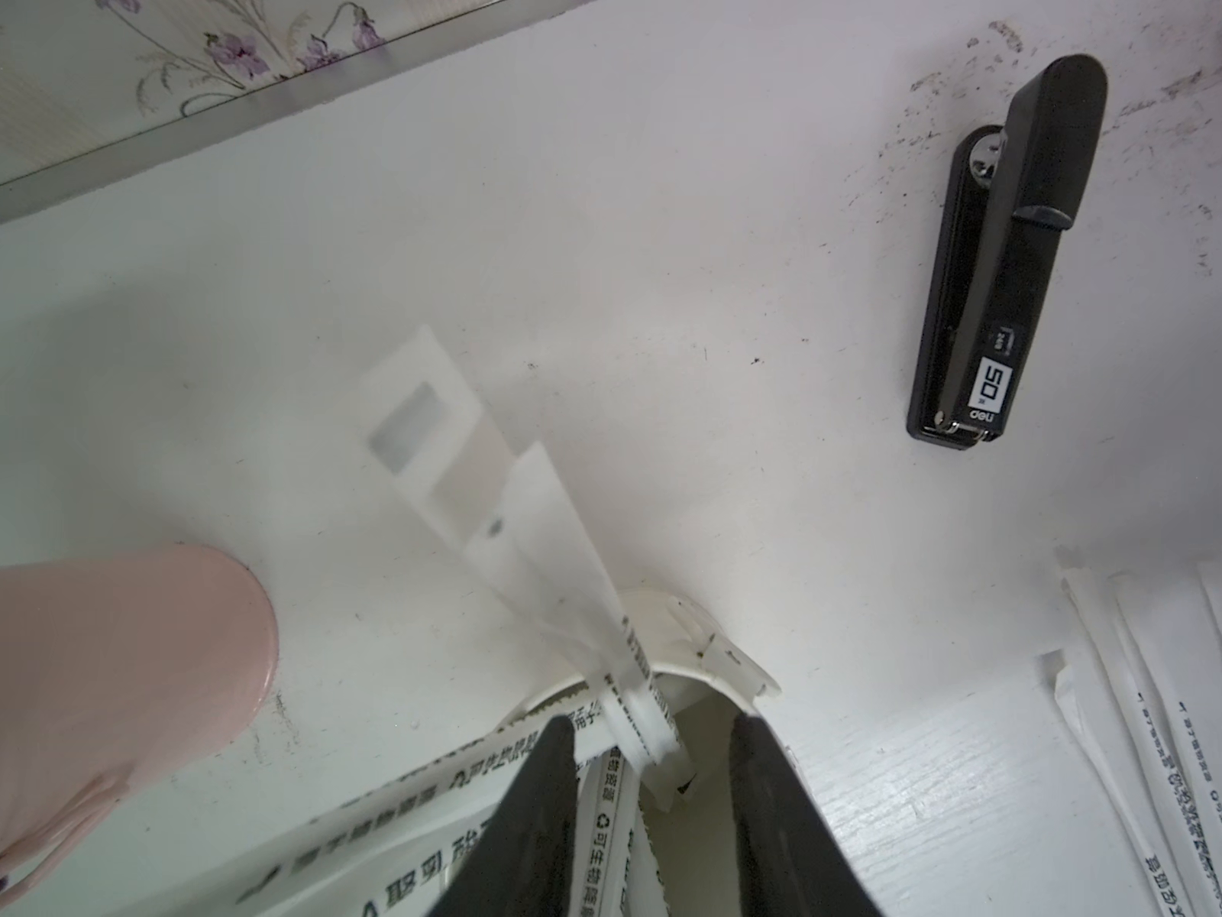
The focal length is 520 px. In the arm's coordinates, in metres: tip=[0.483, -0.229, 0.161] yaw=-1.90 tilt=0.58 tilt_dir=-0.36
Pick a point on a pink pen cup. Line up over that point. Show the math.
Pink pen cup: at (100, 659)
Where the gripper would land: (660, 602)
Error right in the picture ~ -0.182 m
Error up in the picture ~ -0.003 m
Picture right, in the arm's axes = (cos(yaw), sin(yaw)) = (cos(-1.90), sin(-1.90)) = (-0.323, -0.946)
Picture up, in the arm's axes = (-sin(yaw), cos(yaw)) = (0.946, -0.323)
Move = error right * picture right + error up * picture up = -0.182 * (-0.323, -0.946) + (-0.003) * (0.946, -0.323) = (0.056, 0.173) m
Goal = tip + move = (0.483, -0.229) + (0.056, 0.173) = (0.539, -0.056) m
Length of the move = sqrt(0.056**2 + 0.173**2) = 0.182 m
Already lined up (within 0.02 m)? 0.182 >= 0.02, so no
